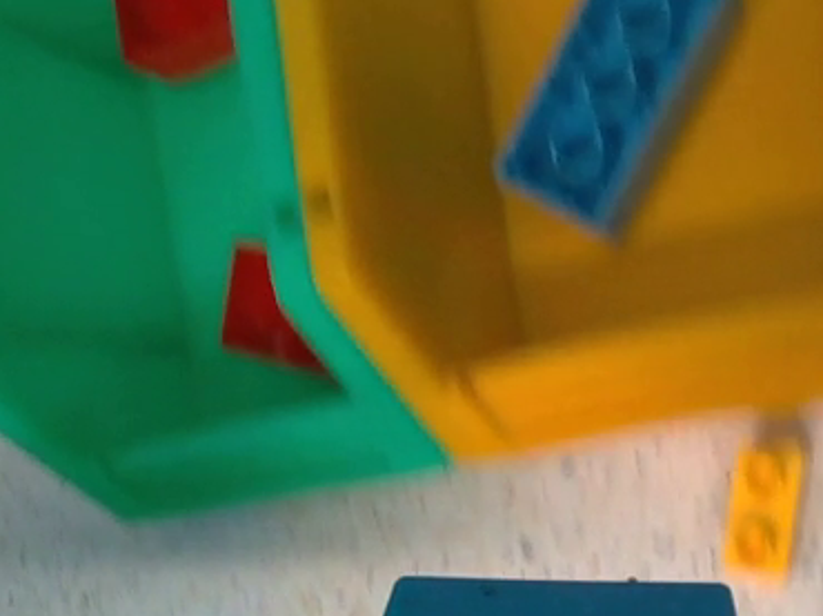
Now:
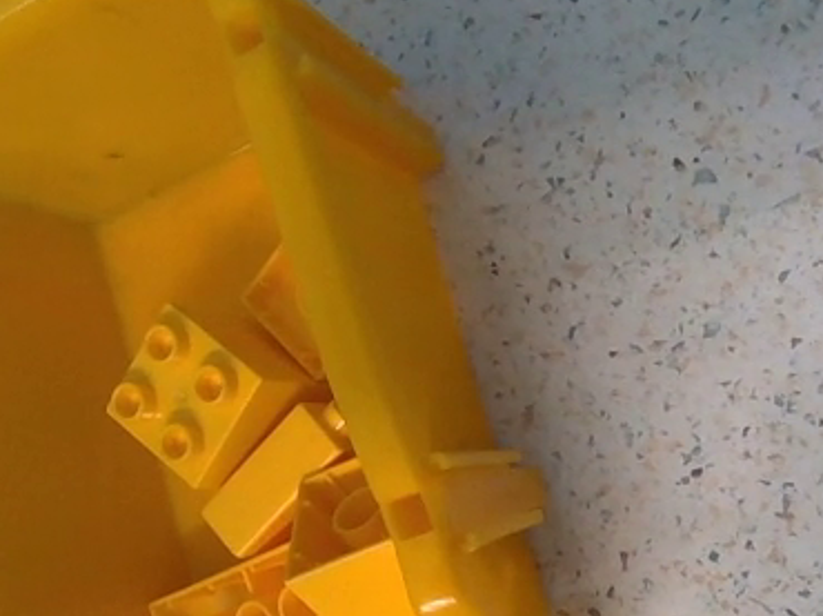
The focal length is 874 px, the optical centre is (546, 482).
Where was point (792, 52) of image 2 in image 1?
out of view
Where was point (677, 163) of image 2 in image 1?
out of view
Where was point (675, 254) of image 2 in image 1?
out of view
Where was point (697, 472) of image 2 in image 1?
out of view
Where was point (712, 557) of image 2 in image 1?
out of view
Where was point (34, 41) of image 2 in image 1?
out of view
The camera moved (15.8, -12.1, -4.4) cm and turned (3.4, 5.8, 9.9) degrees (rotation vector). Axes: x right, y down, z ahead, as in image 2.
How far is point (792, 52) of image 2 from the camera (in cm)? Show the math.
Match in image 1: out of view, so can't triangulate
Depth ≈ 19.6 cm
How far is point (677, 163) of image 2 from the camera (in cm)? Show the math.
Match in image 1: out of view, so can't triangulate
Depth ≈ 20.5 cm
